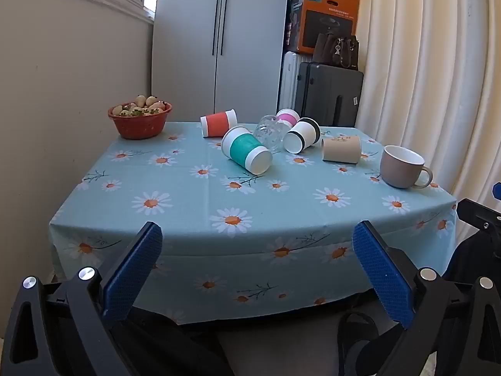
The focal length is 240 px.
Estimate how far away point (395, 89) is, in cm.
116.7
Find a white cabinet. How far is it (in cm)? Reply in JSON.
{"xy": [219, 15], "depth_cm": 154.9}
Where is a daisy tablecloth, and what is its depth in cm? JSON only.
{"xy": [181, 185], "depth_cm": 40.5}
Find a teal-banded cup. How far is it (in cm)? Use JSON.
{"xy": [246, 149], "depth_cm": 45.6}
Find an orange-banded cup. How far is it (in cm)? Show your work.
Position in the image: (218, 122)
Opposite edges: (202, 129), (237, 121)
Apparent size = sqrt((237 - 202)**2 + (129 - 121)**2) = 36 px
True size ~ 9.3 cm
Distance = focal length * true size / apparent size = 240 * 9.3 / 36 = 62.0 cm
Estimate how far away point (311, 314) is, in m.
0.577
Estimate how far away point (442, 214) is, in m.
0.413
